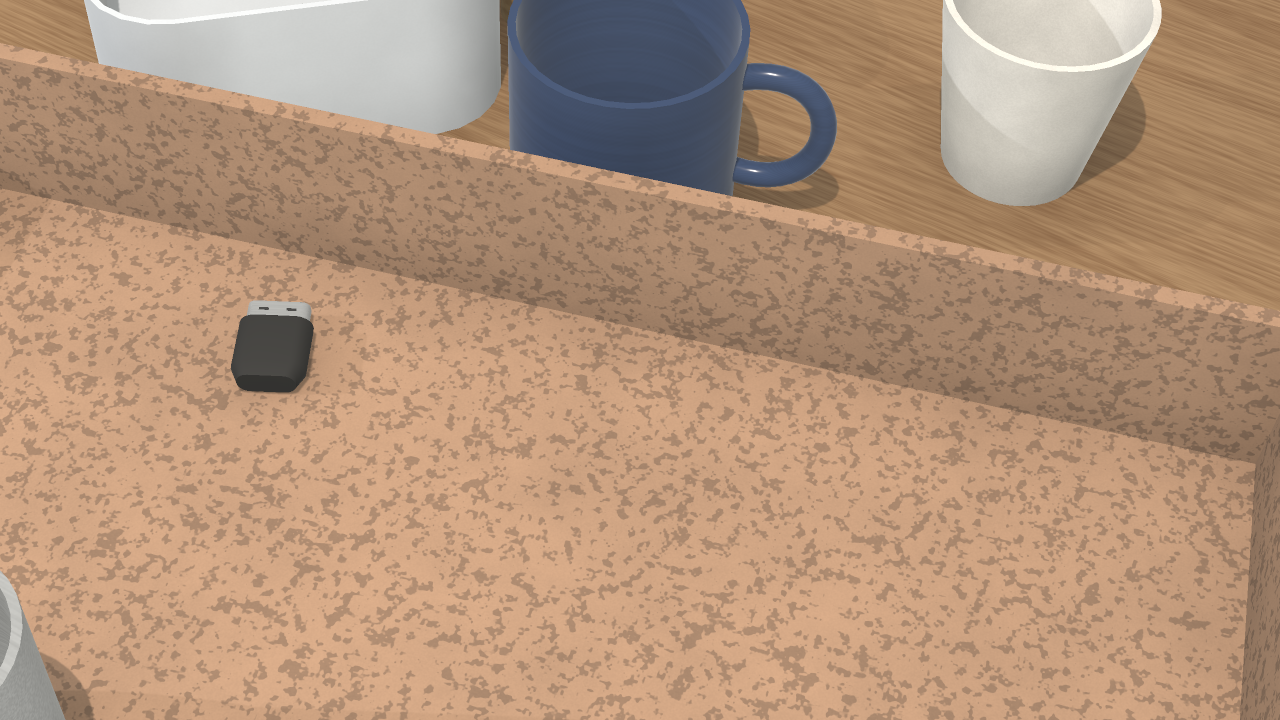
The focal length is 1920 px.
In three-dimensional space, how far apart are the plug at pixel <273, 346> and the mug at pixel <646, 71>?
[a] 0.194 m
[b] 0.453 m
[c] 0.296 m
-> a
Checking: how far is the cup at pixel <1030, 106> from my camera right now?
[a] 0.723 m
[b] 2.571 m
[c] 1.363 m
-> a
What's the camera depth reading for the plug at pixel <273, 346>?
[a] 4.116 m
[b] 2.275 m
[c] 1.257 m
[d] 0.695 m
-> d
